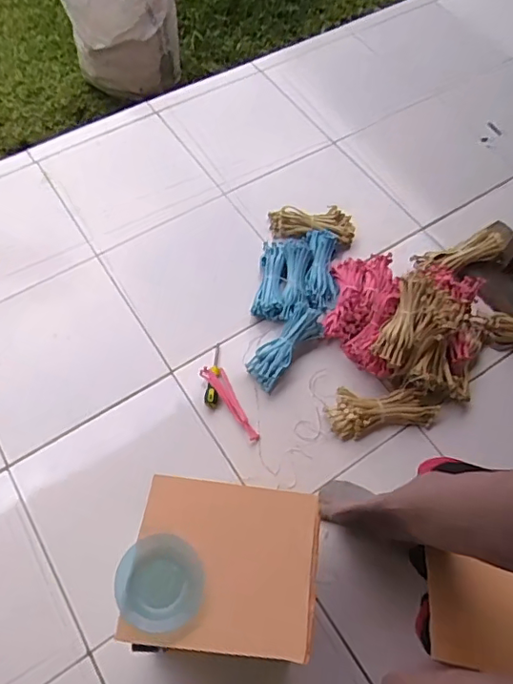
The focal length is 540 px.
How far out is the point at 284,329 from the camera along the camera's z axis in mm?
1229

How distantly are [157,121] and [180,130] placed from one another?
7.0cm

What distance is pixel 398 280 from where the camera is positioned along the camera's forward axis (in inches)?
45.02

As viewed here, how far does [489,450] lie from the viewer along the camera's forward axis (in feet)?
3.762

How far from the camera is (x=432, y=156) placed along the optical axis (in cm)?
165.8

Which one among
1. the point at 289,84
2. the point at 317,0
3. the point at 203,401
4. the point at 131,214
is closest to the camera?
the point at 203,401

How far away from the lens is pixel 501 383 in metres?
1.217

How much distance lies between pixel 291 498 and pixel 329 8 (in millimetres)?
2115

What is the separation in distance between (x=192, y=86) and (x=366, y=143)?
21.65 inches

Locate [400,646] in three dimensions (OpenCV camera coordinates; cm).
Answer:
(25.4, 53.8, 99.1)

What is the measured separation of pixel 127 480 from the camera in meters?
1.140

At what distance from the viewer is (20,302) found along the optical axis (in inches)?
48.57

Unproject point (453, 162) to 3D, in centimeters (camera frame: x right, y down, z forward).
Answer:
(61.2, -55.9, 166.5)

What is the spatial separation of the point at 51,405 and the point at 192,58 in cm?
145.1

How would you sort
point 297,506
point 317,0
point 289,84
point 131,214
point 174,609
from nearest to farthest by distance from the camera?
point 174,609 → point 297,506 → point 131,214 → point 289,84 → point 317,0

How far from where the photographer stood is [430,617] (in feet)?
3.104

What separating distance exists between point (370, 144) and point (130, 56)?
0.804 meters

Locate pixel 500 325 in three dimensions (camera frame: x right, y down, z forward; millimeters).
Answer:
(554, -39, 1241)

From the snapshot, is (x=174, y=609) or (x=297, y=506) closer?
(x=174, y=609)

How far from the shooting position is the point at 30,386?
3.946 ft

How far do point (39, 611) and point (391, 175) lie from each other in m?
1.465

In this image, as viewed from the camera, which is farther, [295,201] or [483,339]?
[295,201]

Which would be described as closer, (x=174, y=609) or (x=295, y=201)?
(x=174, y=609)
